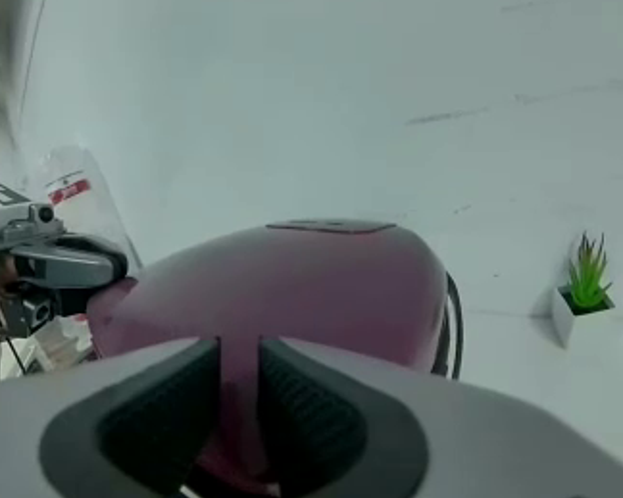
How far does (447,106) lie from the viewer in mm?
350

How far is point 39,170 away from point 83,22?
0.67 meters

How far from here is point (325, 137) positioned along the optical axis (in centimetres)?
45.9

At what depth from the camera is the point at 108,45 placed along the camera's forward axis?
0.61 meters

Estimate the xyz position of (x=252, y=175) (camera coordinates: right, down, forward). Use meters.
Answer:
(-0.118, -0.150, 0.579)

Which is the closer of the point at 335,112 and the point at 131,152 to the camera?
the point at 335,112

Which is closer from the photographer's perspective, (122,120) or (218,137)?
(218,137)

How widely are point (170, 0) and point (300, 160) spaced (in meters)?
0.48

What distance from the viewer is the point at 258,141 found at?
52.7cm

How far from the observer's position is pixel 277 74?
435mm

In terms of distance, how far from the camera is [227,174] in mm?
617

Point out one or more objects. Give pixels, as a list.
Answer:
- lid [331, 293]

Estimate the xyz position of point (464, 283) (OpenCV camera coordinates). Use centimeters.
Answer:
(23.9, 5.9, 45.9)

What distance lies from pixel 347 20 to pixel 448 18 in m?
0.14

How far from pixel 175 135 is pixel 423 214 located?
60.3 centimetres

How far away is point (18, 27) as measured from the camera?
3.238 feet

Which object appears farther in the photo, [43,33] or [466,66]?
[43,33]

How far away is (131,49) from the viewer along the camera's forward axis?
56.8 centimetres
